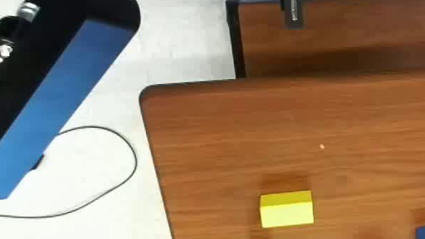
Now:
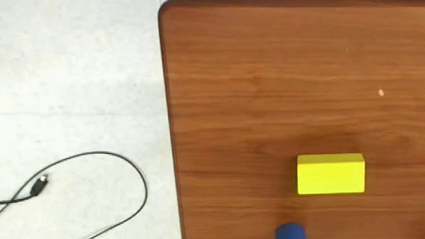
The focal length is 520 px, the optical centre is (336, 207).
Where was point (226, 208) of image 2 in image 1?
[208, 234]
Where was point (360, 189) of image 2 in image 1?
[310, 220]
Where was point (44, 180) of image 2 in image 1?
[41, 154]
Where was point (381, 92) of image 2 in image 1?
[322, 146]
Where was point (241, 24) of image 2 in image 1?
[205, 106]
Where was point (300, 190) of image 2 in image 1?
[264, 224]
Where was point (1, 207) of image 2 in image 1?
hidden
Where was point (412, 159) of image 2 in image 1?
[350, 191]
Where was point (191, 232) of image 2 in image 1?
out of view
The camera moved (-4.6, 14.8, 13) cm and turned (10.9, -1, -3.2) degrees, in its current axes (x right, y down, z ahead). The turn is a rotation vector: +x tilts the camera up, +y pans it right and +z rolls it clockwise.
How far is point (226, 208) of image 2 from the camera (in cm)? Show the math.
Match in image 1: (208, 234)
Lens distortion: small
With the camera's turn undone = (208, 234) rotated by (-10.9, 1, 3.2) degrees = (210, 328)
Shift in y = 328 - 208 = 120 px
Pixels from centre = 328 - 207 = 121 px
Depth = (focal length * move down - pixels from centre * move ahead) / shift = (520 * 14.8 - 121 * 13) / 120 = (7696 - 1573) / 120 = 6123 / 120 = 51.0 cm
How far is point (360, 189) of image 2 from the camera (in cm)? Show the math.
Match in image 1: (310, 220)
Lens distortion: small
With the camera's turn undone = (310, 220) rotated by (-10.9, 1, 3.2) degrees = (315, 319)
Shift in y = 319 - 189 = 130 px
Pixels from centre = 319 - 207 = 112 px
Depth = (focal length * move down - pixels from centre * move ahead) / shift = (520 * 14.8 - 112 * 13) / 130 = (7696 - 1456) / 130 = 6240 / 130 = 48.0 cm
